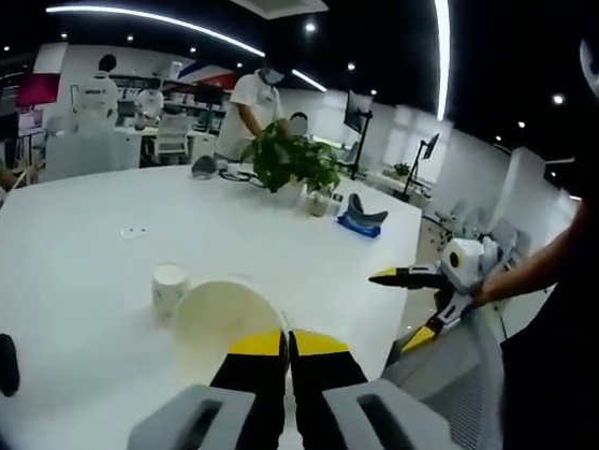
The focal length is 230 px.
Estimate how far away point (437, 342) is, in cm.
28.7
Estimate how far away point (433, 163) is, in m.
4.49
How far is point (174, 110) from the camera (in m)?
4.43
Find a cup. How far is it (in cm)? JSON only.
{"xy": [170, 277], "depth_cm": 28.2}
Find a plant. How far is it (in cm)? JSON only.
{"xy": [285, 159], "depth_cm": 77.6}
